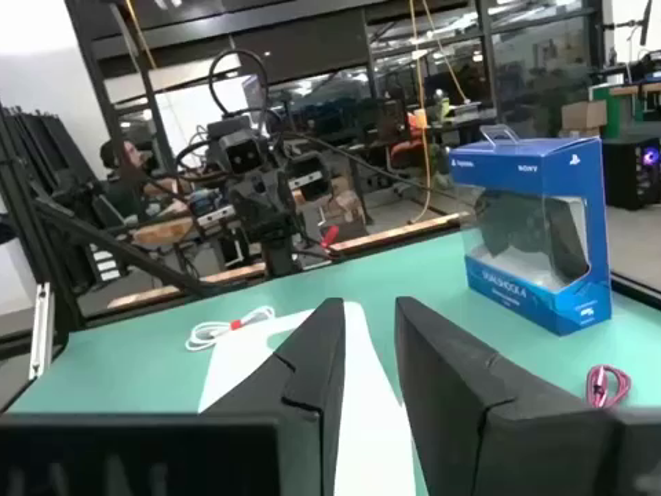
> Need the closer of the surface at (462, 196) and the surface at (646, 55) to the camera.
surface at (462, 196)
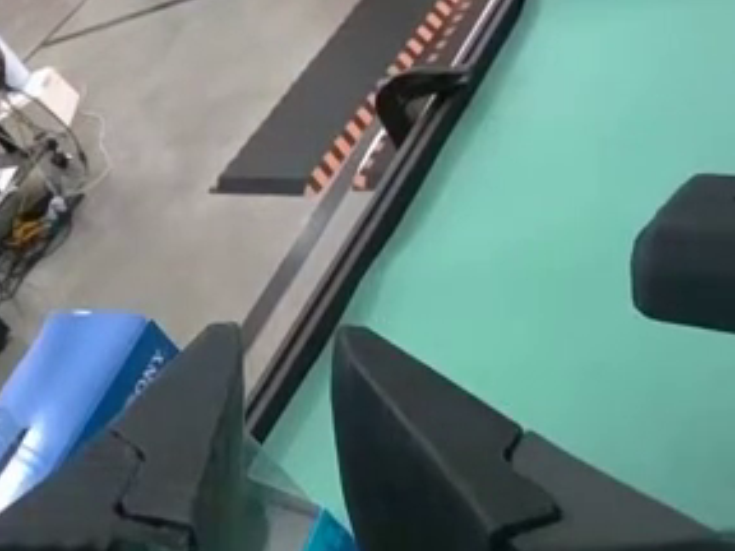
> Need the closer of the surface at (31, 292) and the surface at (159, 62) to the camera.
surface at (31, 292)
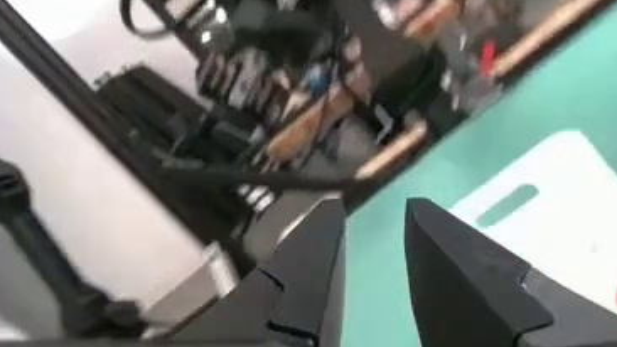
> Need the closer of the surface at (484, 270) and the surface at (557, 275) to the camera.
surface at (484, 270)
